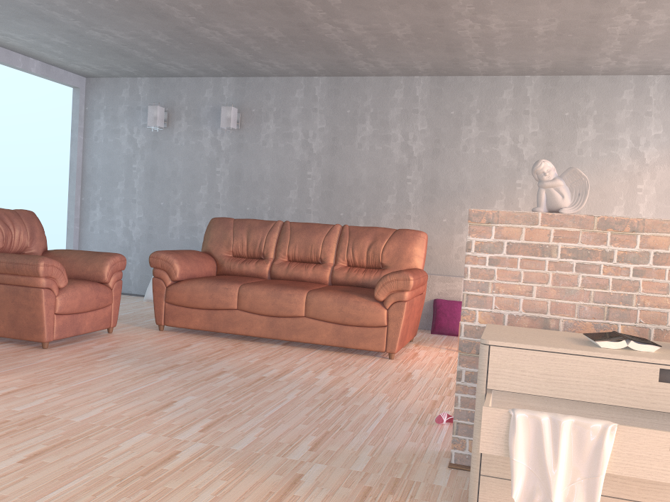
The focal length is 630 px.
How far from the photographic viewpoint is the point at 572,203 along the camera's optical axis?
2.45 m

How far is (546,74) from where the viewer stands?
19.0 ft

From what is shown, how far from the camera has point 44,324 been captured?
418cm

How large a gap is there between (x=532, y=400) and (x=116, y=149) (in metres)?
6.21

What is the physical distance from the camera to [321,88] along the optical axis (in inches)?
256

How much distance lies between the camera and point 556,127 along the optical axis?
230 inches

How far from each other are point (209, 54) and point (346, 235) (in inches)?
85.6

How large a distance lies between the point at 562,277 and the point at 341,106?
173 inches

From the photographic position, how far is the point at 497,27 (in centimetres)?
459

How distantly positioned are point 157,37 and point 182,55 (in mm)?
577

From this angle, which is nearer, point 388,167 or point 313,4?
point 313,4

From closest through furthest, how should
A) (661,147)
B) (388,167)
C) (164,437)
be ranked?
1. (164,437)
2. (661,147)
3. (388,167)

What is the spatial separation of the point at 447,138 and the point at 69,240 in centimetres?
446

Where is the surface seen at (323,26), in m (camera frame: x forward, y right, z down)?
(4.85, -0.09, -1.72)

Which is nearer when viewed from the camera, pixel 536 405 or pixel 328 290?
pixel 536 405

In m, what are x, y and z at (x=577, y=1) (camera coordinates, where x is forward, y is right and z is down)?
(4.00, 1.54, -1.58)

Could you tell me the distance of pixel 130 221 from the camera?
23.6ft

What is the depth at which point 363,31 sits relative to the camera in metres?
4.90

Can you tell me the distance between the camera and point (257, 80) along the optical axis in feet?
22.0

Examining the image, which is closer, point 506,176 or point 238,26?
point 238,26

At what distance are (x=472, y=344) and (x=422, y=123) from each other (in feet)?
13.3

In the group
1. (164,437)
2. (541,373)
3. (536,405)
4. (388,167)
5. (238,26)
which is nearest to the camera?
(541,373)

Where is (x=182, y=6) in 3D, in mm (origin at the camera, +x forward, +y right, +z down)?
(4588, -1104, -1779)
